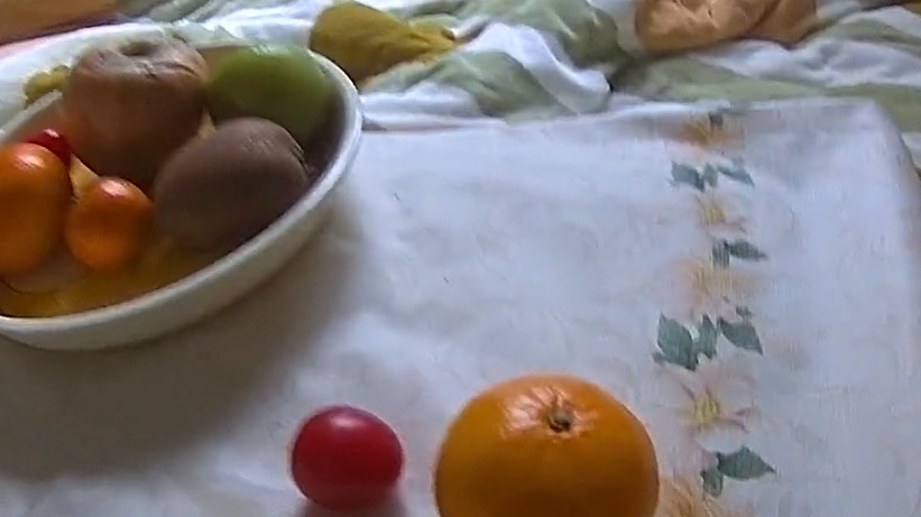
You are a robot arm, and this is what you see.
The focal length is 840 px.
What width must the gripper clear to close on the red tomato at (347, 458) (meters)? 0.031 m
The small green fruit at (278, 83) and the red tomato at (347, 458): which one is nearer to the camera? the red tomato
Checking: how far is the floral white cloth at (739, 276) from my camera right now (meters)? 0.300 m
